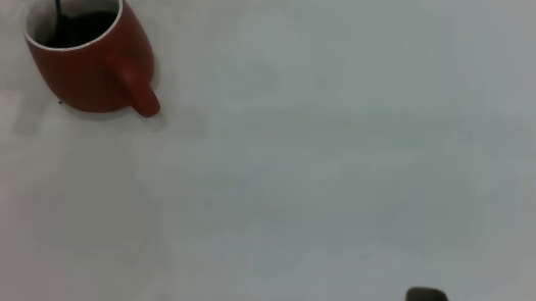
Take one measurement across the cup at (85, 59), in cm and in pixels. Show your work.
True size ≈ 8.5 cm
Edges: (45, 80), (143, 31)
Size in the image = √((143 - 45)² + (80 - 31)²) = 110 px
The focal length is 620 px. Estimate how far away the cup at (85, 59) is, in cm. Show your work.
Depth = focal length × true size / size in the image = 620 × 8.5 / 110 = 47.9 cm
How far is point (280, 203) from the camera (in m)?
0.514
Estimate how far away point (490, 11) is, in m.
0.614
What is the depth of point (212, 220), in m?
0.506
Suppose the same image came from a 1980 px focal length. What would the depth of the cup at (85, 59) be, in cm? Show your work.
Depth = focal length × true size / size in the image = 1980 × 8.5 / 110 = 153.0 cm
